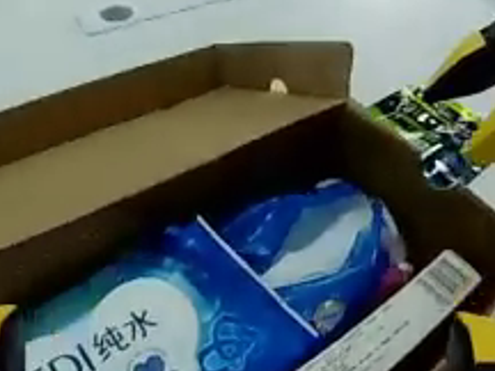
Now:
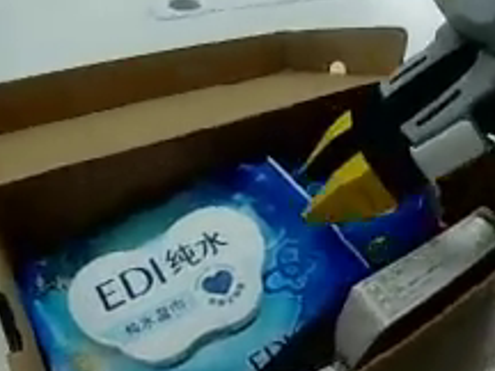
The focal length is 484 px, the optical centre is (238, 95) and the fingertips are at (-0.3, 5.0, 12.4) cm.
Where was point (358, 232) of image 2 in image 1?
[303, 297]
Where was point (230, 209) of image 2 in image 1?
[159, 280]
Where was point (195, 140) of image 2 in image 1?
[119, 208]
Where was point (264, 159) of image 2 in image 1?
[193, 219]
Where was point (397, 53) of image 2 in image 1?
[342, 70]
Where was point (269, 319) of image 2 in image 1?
out of view
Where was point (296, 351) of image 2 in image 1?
out of view
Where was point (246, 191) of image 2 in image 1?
[176, 256]
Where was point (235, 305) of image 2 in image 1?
out of view
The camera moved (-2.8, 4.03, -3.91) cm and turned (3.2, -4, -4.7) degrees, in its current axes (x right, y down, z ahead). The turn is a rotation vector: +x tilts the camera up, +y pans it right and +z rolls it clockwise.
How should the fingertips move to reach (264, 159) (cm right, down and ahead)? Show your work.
Same point in image 1: (193, 219)
Lens distortion: small
Without the rotation = (193, 219) rotated by (-3.2, 4, 4.7) degrees = (215, 245)
Disparity in y = 245 - 159 = 86 px
Pixels from centre = 245 - 95 = 150 px
Depth = (focal length · move down - pixels from centre · move ahead) / disparity = (484 · 4.03 - 150 · (-3.91)) / 86 = (1950.52 - (-586.5)) / 86 = 2537.02 / 86 = 29.5 cm
Right of the camera = (x - centre x) · depth / focal length = (264 - 238) · 29.5 / 484 = 1.6 cm
Down from the camera = (y - centre y) · depth / focal length = (159 - 95) · 29.5 / 484 = 3.9 cm
Offset = (right, down, depth) - fingertips = (1.6, 3.9, 29.5) - (-0.3, 5.0, 12.4) = (1.9, -1.1, 17.1) cm
Between the fingers? no
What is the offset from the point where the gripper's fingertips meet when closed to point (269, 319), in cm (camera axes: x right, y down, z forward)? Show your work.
Same point in image 1: out of view, so can't triangulate
Depth ≈ 22.0 cm
Right of the camera ≈ 1.5 cm
Down from the camera ≈ 11.0 cm
Offset = (right, down, depth) - fingertips = (1.5, 11.0, 22.0) - (-0.3, 5.0, 12.4) = (1.8, 6.0, 9.6) cm
Between the fingers? no
